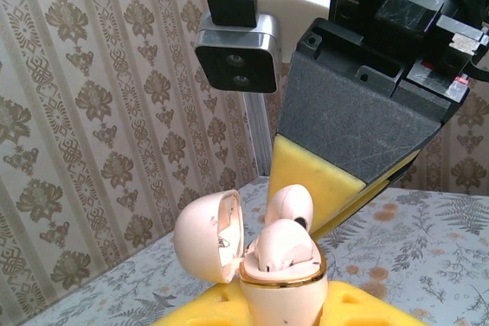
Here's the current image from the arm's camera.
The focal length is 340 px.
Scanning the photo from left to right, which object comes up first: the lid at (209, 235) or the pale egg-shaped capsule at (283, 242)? the lid
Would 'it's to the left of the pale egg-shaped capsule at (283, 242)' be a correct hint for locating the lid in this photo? yes
